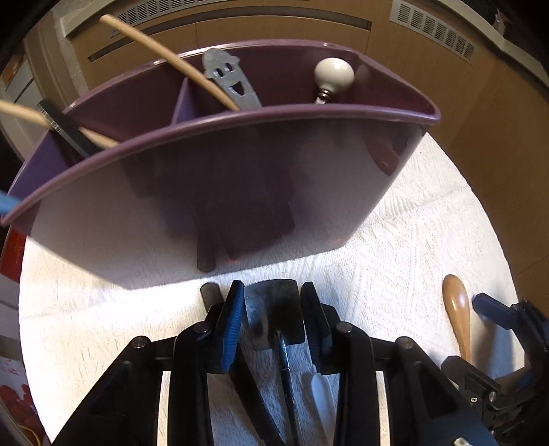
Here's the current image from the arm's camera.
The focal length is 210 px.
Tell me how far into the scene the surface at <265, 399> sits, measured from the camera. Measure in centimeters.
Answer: Close to 9.6 centimeters.
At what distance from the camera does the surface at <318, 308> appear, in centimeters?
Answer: The surface at <318, 308> sits about 9.3 centimeters away.
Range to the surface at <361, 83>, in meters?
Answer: Depth: 0.082 meters.
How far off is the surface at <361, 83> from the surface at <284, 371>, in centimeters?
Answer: Around 16.4 centimeters, point to point.
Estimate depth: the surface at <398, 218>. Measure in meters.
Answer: 0.153 meters, roughly.
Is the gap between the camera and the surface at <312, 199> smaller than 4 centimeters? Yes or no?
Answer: no
